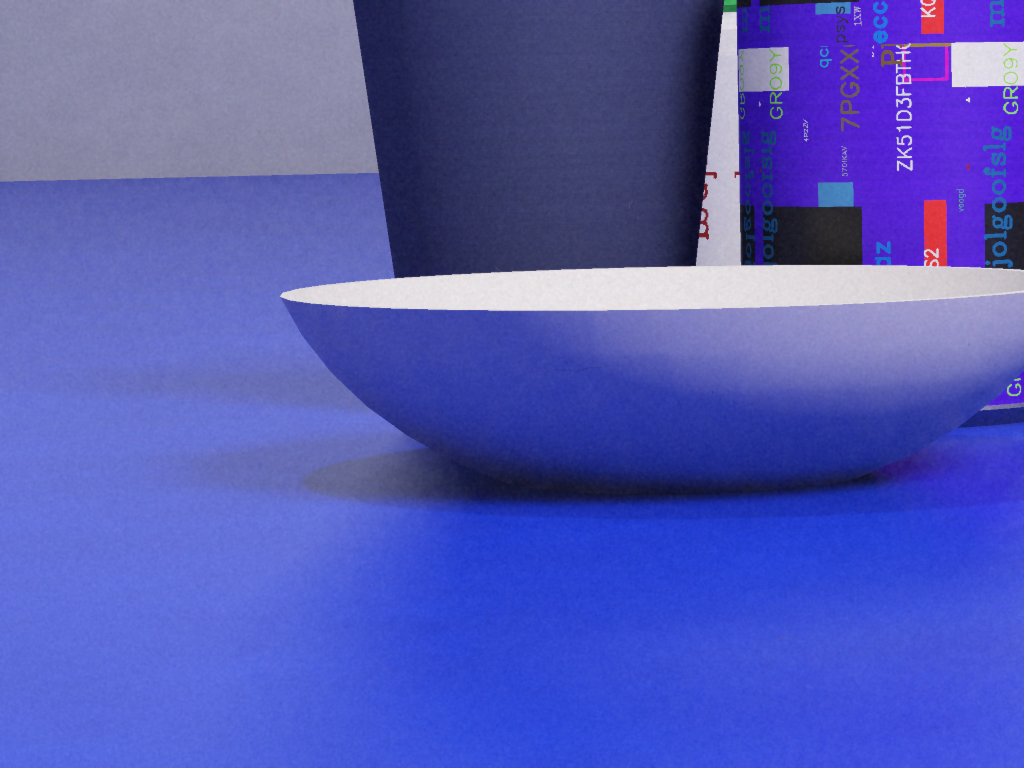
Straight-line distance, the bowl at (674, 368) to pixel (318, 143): 125.3 in.
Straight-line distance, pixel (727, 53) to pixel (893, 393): 14.9 in.
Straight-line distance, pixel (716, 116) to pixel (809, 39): 9.1 in.
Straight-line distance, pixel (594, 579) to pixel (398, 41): 11.6 in.
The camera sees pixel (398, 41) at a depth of 32.8 in.
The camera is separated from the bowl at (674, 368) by 25.2 in.
